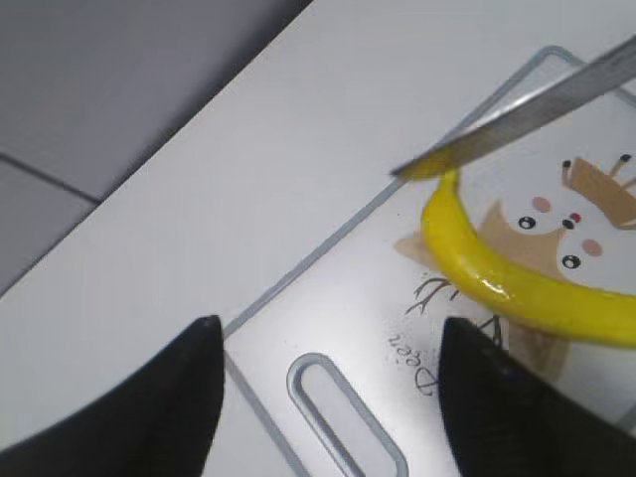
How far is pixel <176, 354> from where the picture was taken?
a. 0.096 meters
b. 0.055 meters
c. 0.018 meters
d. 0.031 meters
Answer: a.
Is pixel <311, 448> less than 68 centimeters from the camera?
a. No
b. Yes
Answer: b.
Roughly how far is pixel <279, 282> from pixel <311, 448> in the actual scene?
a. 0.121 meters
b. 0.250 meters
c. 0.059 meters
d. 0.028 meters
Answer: a.
